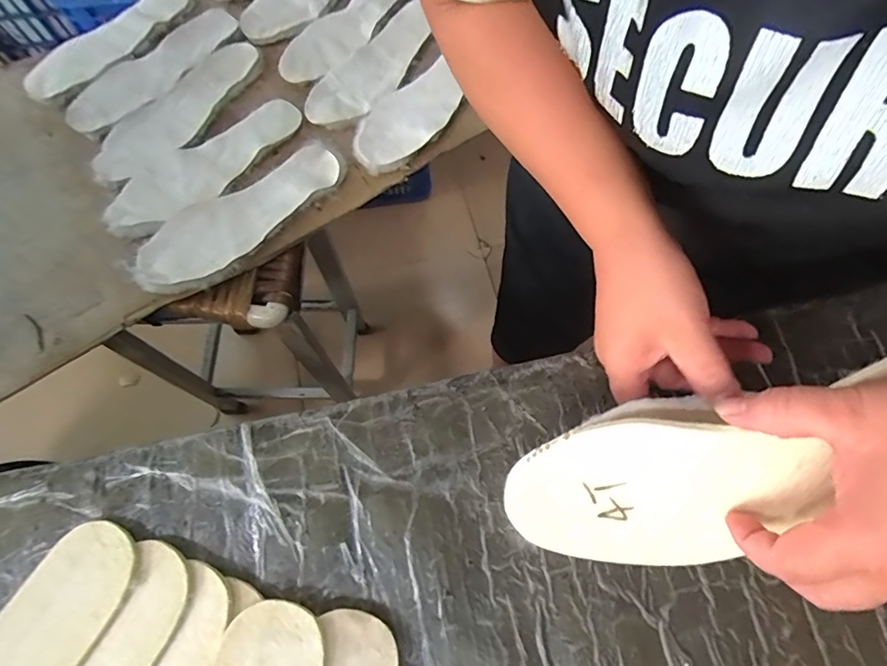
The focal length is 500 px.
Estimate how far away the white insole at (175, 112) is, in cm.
66.5
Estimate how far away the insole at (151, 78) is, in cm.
69.1
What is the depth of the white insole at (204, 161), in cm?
62.7
